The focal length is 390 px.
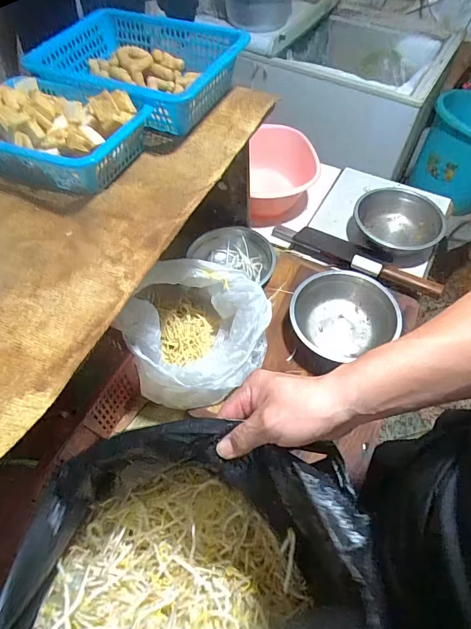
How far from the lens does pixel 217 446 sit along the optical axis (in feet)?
1.237

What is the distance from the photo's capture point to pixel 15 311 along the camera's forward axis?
0.383 m

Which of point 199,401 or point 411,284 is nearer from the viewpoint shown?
point 199,401

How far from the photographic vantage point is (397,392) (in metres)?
0.337

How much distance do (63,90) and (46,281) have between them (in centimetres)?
32.5

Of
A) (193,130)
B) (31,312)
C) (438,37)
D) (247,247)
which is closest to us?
(31,312)

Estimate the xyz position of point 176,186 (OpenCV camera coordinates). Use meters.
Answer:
(-0.073, -0.158, 0.483)

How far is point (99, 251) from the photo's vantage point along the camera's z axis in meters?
0.426

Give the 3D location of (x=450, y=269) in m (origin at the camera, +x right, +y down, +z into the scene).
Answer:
(0.960, -0.201, 1.737)

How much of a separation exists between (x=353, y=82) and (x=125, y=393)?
121.1 centimetres

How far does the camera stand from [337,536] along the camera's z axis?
1.006 feet

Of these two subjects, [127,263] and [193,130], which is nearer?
[127,263]

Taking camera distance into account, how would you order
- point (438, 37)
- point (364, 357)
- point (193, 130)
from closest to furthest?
point (364, 357)
point (193, 130)
point (438, 37)

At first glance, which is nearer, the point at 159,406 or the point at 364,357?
the point at 364,357

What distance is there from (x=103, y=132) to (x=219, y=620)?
0.573 m

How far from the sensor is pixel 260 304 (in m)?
0.629

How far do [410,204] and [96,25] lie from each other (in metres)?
0.706

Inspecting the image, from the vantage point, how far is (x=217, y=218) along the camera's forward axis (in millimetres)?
875

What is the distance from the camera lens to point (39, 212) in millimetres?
460

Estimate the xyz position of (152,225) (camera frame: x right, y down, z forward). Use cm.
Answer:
(-9.4, -10.1, 44.4)

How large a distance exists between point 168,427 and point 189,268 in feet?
1.131

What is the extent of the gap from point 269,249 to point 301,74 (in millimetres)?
788

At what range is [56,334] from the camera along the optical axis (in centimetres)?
37.0
